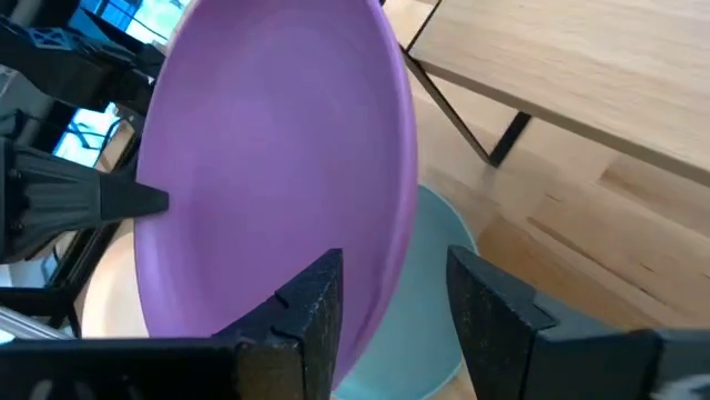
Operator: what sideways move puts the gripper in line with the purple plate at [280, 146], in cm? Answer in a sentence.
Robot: The TCP must translate sideways to align with the purple plate, by 5.0 cm to the left.
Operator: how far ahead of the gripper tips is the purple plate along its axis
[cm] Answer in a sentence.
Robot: Counting only the direction the gripper points, the purple plate is ahead of the jaw tips by 7.9 cm.
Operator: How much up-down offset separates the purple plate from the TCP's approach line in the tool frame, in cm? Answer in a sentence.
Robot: The gripper-frame vertical offset from the gripper line to the purple plate comes out to 1.9 cm up.
